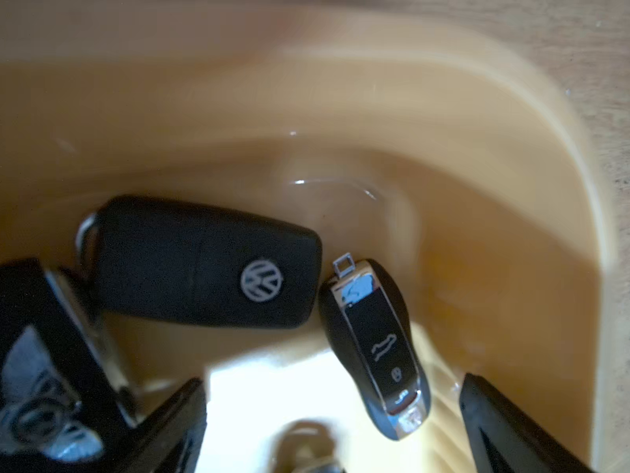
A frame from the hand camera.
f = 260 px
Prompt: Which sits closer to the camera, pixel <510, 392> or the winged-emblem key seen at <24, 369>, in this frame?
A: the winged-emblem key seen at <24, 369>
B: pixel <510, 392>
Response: A

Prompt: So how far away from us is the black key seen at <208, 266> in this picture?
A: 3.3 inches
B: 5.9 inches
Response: A

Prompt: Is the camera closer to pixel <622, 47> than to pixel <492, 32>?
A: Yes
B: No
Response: B

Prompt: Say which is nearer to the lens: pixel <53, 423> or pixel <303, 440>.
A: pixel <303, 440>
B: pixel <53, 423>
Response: B

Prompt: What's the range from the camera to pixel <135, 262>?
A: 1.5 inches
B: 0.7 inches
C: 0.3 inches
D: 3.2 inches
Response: D

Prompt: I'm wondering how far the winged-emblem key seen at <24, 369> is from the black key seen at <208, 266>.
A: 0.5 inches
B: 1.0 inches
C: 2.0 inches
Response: C

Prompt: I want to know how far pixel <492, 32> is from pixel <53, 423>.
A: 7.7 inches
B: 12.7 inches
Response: A

